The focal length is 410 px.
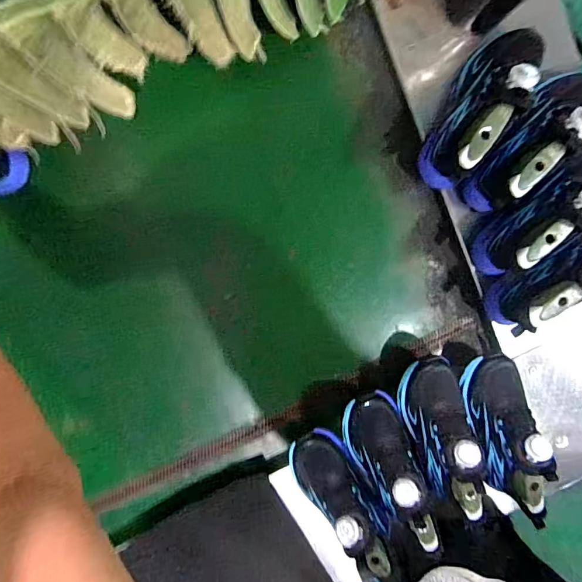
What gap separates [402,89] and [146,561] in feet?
2.505

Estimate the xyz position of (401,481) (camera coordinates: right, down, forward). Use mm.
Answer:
(137, 236, 507)

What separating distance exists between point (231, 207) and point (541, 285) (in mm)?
424

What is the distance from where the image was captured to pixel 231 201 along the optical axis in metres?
0.589

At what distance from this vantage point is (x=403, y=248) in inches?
23.55

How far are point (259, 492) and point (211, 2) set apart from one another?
2.100ft

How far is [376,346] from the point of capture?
2.035ft

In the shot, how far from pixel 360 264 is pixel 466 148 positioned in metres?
0.212

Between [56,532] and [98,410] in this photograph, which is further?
[98,410]

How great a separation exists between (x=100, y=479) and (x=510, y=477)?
1.897 feet

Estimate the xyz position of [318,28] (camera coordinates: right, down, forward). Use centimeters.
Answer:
(3.3, -31.5, 49.3)

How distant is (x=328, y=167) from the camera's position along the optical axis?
588 millimetres

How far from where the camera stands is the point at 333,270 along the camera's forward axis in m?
0.611

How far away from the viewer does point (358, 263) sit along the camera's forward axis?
60.6 cm

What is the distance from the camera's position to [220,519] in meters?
0.642

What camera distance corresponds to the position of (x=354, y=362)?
622 mm

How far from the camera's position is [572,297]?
49.8cm

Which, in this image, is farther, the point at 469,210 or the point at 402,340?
the point at 402,340

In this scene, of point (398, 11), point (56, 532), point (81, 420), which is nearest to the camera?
point (56, 532)

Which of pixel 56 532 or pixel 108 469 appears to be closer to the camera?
pixel 56 532

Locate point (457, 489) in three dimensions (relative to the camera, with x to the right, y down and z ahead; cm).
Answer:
(22.1, 26.1, 53.9)

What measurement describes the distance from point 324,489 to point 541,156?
499 millimetres

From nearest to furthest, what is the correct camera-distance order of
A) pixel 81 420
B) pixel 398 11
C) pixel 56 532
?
pixel 56 532 < pixel 398 11 < pixel 81 420
